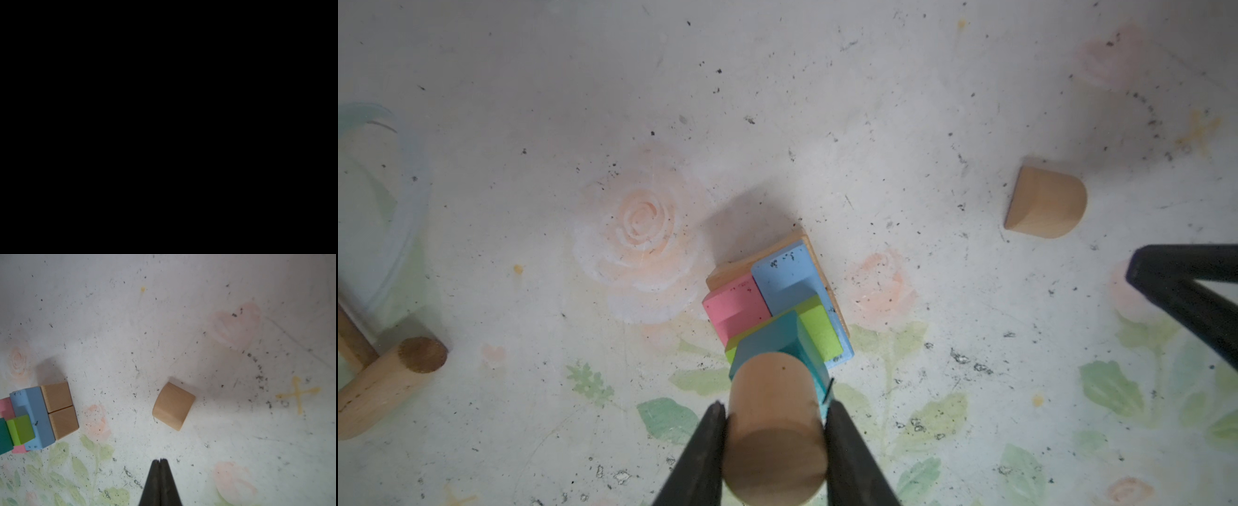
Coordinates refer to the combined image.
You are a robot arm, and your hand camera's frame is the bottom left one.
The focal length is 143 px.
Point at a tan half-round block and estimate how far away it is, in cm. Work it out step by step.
Position in the image: (173, 405)
Edges: (164, 422), (181, 388)
Size in the image = sqrt((181 - 164)^2 + (422 - 388)^2) = 38 px
Actual size ≈ 3.3 cm
Distance = focal length * actual size / size in the image = 143 * 3.3 / 38 = 12.4 cm
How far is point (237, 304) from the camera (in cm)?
11.0
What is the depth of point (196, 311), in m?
0.120
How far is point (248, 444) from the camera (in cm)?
12.3
